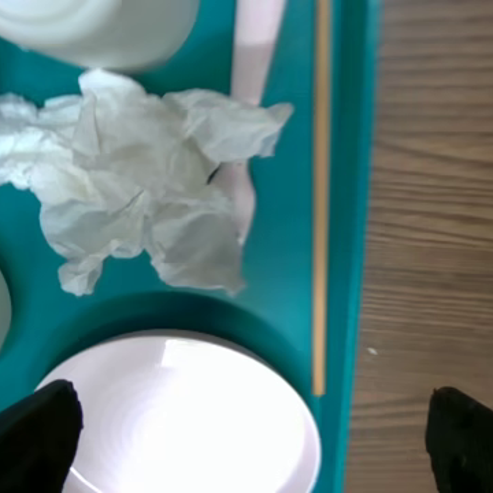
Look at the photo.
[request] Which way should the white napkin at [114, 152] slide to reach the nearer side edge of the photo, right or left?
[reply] Left.
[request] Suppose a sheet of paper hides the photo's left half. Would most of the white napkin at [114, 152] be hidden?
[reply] Yes.
